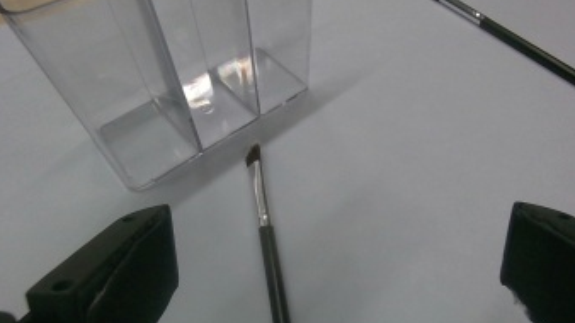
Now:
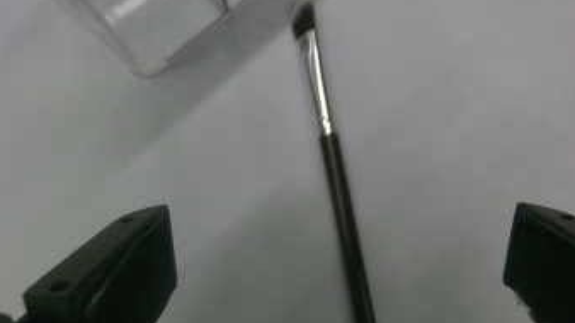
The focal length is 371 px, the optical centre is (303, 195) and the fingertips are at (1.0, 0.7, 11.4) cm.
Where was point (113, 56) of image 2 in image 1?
[116, 178]
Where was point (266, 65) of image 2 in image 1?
[224, 183]
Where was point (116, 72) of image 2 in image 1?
[117, 188]
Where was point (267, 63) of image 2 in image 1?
[225, 182]
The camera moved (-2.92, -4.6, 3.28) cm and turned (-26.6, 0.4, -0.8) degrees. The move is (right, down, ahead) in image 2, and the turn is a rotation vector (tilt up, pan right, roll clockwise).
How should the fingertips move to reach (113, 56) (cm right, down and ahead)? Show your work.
In image 1: (116, 178)
Lens distortion: small
Without the rotation = (116, 178) rotated by (26.6, -0.4, 0.8) degrees = (87, -16)
Disparity in y = -16 - 56 = -72 px
Pixels from centre = -16 - 195 = -211 px
Depth = (focal length × move down - pixels from centre × move ahead) / disparity = (371 × (-4.6) - (-211) × 3.28) / (-72) = (-1706.6 - (-692.08)) / (-72) = -1014.52 / (-72) = 14.1 cm
Right of the camera = (x - centre x) × depth / focal length = (113 - 303) × 14.1 / 371 = -7.2 cm
Down from the camera = (y - centre y) × depth / focal length = (56 - 195) × 14.1 / 371 = -5.3 cm
Offset = (right, down, depth) - fingertips = (-7.2, -5.3, 14.1) - (1.0, 0.7, 11.4) = (-8.2, -6.0, 2.7) cm
Would the fingertips close on that exact spot? no
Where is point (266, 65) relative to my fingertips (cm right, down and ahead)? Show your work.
In image 1: (224, 183)
Lens distortion: small
Without the rotation = (224, 183) rotated by (26.6, -0.4, 0.8) degrees = (212, -8)
Disparity in y = -8 - 65 = -73 px
Pixels from centre = -8 - 195 = -203 px
Depth = (focal length × move down - pixels from centre × move ahead) / disparity = (371 × (-4.6) - (-203) × 3.28) / (-73) = (-1706.6 - (-665.84)) / (-73) = -1040.76 / (-73) = 14.3 cm
Right of the camera = (x - centre x) × depth / focal length = (266 - 303) × 14.3 / 371 = -1.4 cm
Down from the camera = (y - centre y) × depth / focal length = (65 - 195) × 14.3 / 371 = -5.0 cm
Offset = (right, down, depth) - fingertips = (-1.4, -5.0, 14.3) - (1.0, 0.7, 11.4) = (-2.4, -5.7, 2.9) cm
Would the fingertips close on that exact spot? no
